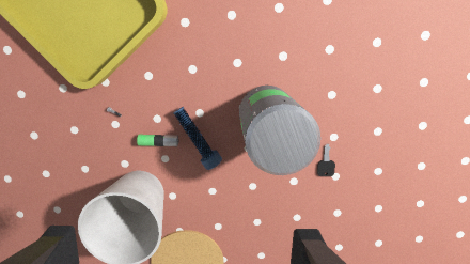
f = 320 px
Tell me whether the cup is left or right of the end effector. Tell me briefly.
Left, that's it.
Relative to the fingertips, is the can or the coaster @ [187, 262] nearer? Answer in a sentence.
That's the can.
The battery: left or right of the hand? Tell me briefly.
Left, that's it.
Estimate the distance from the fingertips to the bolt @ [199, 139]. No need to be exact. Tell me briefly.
Around 28 cm, I'd say.
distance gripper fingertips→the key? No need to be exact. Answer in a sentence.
I'd put it at 33 cm.
